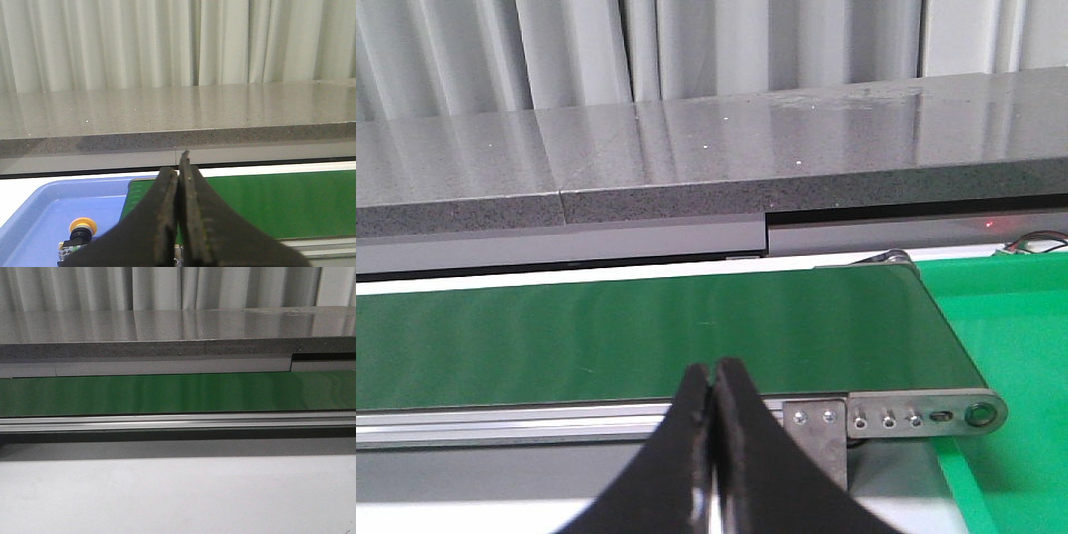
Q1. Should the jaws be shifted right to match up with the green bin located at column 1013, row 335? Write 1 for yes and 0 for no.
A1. 1

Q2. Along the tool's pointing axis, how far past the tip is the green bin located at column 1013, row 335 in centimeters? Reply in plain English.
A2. 28.1 cm more.

